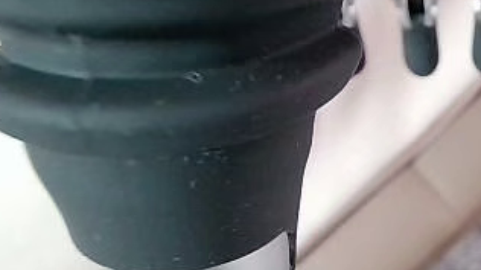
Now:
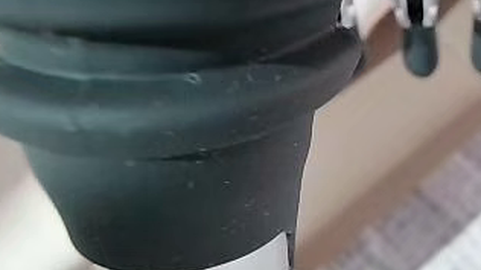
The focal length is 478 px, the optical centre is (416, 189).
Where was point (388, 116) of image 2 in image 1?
out of view
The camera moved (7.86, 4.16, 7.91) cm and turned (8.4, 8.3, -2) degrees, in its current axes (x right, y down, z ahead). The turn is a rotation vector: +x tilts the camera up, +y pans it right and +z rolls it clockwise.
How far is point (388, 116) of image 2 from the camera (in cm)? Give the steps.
In image 1: out of view, so can't triangulate
Depth by eye ≈ 38.6 cm
